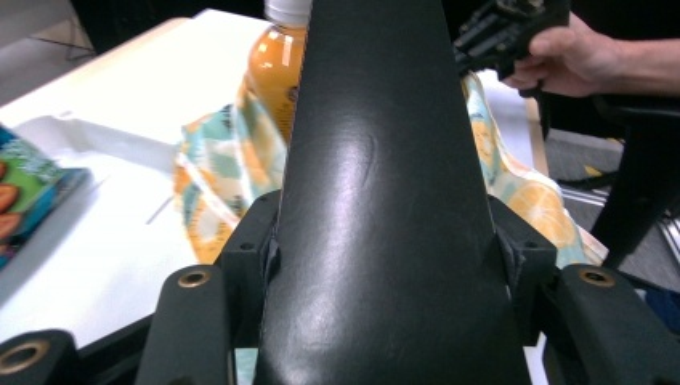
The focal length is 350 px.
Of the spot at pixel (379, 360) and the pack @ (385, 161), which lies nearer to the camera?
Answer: spot at pixel (379, 360)
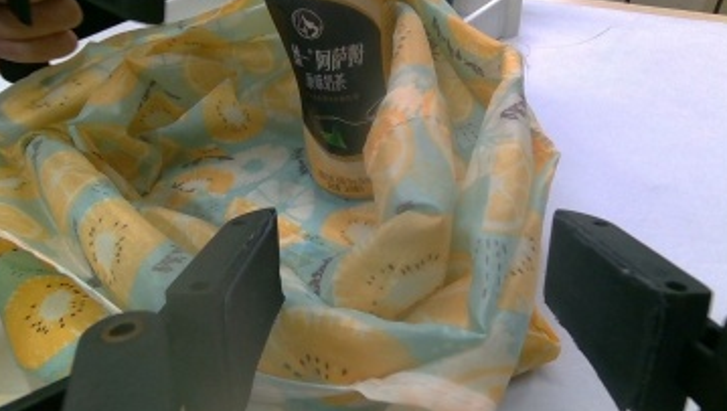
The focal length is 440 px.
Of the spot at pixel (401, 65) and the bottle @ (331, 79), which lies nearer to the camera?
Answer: spot at pixel (401, 65)
